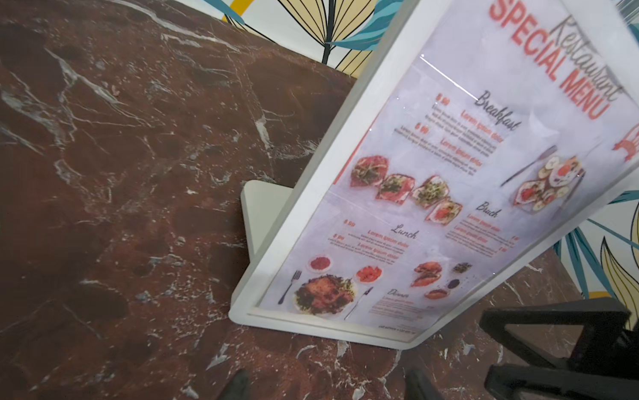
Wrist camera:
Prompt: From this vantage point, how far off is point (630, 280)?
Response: 0.553 m.

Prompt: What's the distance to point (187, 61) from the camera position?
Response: 0.294 m.

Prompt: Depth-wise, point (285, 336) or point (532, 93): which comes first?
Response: Point (532, 93).

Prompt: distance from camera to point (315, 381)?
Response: 0.197 m.

